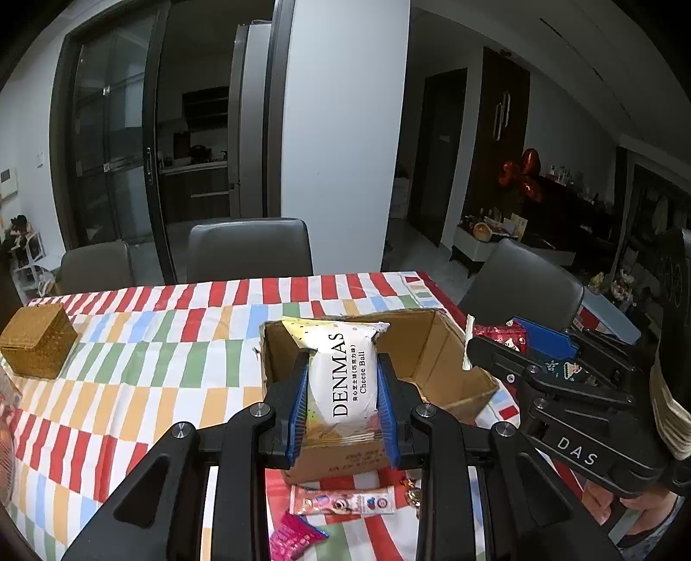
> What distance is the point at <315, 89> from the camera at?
38.9 inches or so.
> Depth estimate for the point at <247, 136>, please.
Around 47.3 inches.
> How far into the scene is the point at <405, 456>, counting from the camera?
Close to 2.6 inches.
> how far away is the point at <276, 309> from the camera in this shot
It's about 22.1 inches away.
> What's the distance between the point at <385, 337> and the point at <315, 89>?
Straight line: 48.4 inches.
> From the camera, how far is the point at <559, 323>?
Depth: 22.9 inches.
